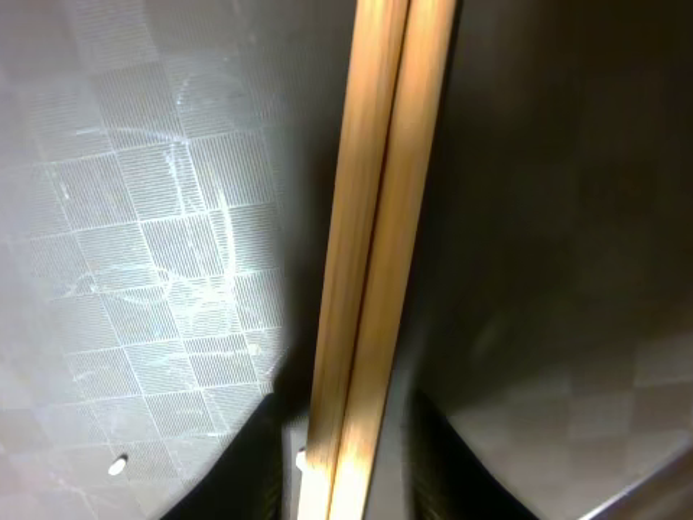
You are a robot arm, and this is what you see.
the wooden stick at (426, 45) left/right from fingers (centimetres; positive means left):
-1
